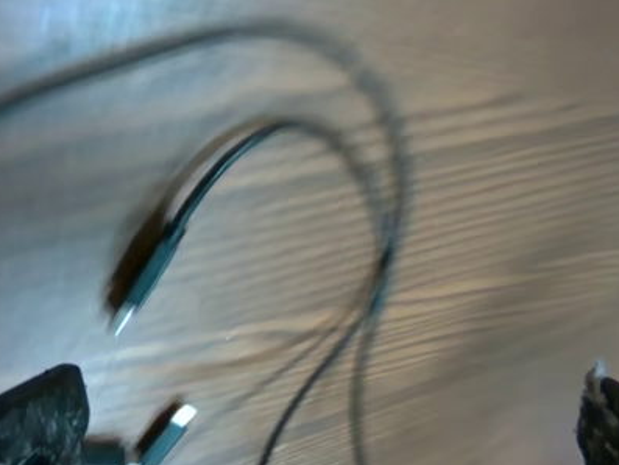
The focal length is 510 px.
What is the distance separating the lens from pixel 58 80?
169 millimetres

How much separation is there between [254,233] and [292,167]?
0.034 m

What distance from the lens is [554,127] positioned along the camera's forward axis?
1.053 feet

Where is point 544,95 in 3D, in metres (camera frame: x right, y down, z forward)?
(0.147, -0.085, 0.304)

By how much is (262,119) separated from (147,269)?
7.6 cm

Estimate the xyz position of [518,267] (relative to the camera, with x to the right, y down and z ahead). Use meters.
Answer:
(0.150, 0.025, 0.354)

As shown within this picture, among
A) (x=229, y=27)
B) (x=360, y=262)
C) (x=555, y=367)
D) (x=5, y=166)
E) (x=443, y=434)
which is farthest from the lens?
(x=555, y=367)

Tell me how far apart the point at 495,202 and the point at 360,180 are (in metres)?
0.112

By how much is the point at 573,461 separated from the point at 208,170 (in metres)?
0.559

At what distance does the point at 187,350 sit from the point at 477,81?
0.664 feet

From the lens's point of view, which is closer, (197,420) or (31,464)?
(31,464)

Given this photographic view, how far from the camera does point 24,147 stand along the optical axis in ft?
0.559

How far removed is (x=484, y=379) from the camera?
38.4 centimetres

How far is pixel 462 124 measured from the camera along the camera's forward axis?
274 mm

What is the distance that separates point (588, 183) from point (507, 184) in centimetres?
10.0

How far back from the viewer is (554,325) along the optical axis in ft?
1.365

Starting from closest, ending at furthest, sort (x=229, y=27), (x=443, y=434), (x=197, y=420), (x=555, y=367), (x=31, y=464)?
(x=31, y=464)
(x=229, y=27)
(x=197, y=420)
(x=443, y=434)
(x=555, y=367)

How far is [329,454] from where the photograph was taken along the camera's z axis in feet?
1.028

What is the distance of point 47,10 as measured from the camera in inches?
6.29

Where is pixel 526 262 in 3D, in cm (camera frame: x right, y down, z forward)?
(15.7, 2.2, 35.8)

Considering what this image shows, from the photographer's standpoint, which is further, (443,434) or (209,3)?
(443,434)

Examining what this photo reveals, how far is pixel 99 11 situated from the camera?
0.167 m

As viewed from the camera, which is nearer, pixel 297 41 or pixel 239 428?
pixel 297 41
